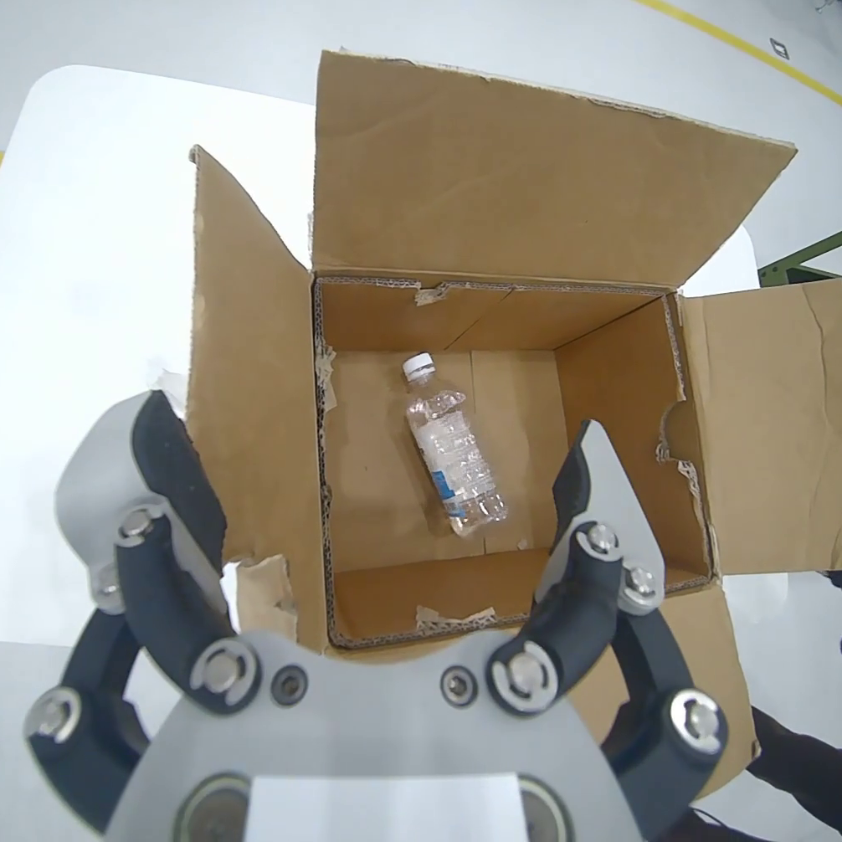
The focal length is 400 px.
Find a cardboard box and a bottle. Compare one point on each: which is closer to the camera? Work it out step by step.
Cardboard box: pixel (506, 229), depth ≈ 26.3 cm
Bottle: pixel (439, 426), depth ≈ 39.3 cm
Compare the depths: 26.3 < 39.3
Closer: cardboard box
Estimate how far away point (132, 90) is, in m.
0.419
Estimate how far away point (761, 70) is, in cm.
183.8
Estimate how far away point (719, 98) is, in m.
1.682
